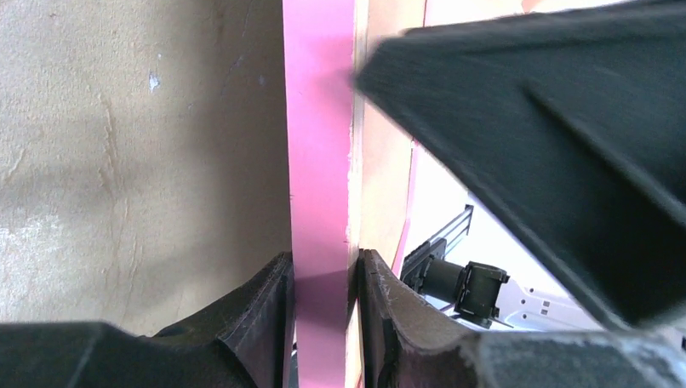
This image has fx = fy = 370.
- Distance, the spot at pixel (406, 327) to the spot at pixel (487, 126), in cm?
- Best guess: 4.6 centimetres.
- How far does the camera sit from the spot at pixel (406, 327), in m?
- 0.072 metres.
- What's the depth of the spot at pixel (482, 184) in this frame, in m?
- It's 0.084 metres away.
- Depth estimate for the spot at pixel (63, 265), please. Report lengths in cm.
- I'd estimate 16.2 centimetres.
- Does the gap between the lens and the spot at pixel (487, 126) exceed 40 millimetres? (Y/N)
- Y
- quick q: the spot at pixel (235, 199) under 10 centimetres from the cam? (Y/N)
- N
